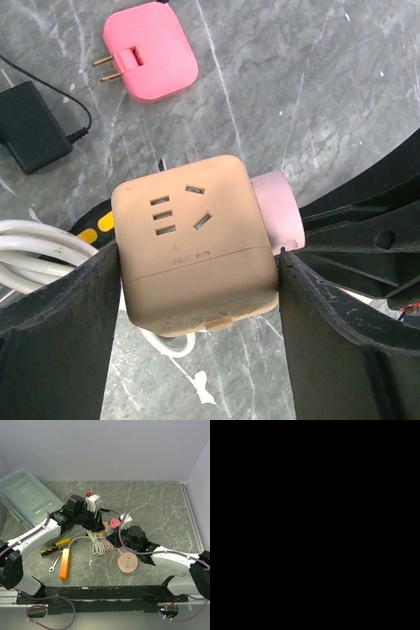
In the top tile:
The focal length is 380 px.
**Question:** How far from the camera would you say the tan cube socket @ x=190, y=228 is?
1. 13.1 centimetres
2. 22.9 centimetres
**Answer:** 1

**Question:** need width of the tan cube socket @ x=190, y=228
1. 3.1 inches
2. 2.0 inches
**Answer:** 2

